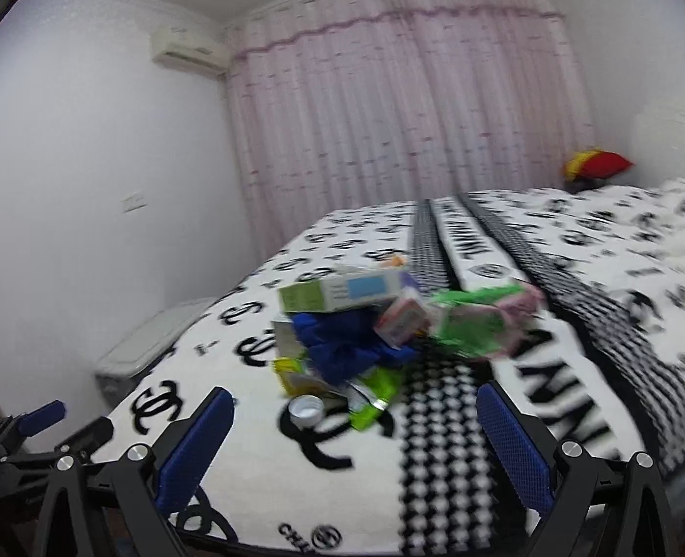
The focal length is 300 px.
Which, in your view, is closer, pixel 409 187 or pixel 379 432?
pixel 379 432

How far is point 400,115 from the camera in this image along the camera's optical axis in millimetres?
2063

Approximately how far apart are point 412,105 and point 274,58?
1260mm

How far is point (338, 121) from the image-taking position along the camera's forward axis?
7.208ft

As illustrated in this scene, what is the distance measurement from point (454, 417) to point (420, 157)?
7.267 feet

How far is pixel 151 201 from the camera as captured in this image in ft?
4.99

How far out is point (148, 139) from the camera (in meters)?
1.46

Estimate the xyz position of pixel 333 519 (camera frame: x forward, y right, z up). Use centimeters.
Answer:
(19.2, -1.0, -19.7)

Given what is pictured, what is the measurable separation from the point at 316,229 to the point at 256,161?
5.104ft

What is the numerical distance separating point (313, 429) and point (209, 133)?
7.975 feet

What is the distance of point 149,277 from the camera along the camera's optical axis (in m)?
1.48

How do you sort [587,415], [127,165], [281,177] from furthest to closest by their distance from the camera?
[281,177] > [127,165] > [587,415]

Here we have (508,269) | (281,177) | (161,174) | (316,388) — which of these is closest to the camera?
(316,388)

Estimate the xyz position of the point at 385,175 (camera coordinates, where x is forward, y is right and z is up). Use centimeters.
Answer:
(227.5, 33.2, 81.6)

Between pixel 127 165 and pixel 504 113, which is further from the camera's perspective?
pixel 504 113

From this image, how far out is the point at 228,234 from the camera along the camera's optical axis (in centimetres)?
226.1

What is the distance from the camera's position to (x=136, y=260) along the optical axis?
55.06 inches

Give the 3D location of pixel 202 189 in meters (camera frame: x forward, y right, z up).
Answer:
(1.977, -1.019, 0.666)

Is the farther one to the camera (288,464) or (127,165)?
(127,165)

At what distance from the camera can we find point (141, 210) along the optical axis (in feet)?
4.75

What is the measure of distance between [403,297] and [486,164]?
7.282ft

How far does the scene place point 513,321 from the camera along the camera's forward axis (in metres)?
0.30

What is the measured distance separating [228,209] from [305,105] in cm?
105.3
